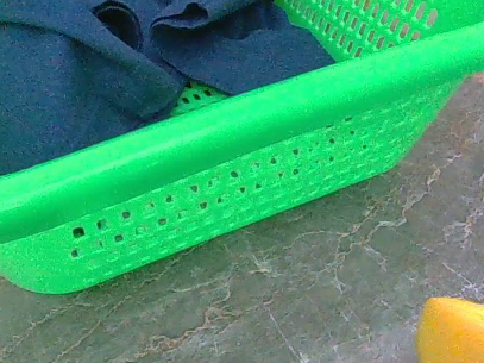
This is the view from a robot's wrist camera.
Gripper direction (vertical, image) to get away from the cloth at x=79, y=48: down.
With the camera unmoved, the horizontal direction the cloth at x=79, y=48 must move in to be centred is right.
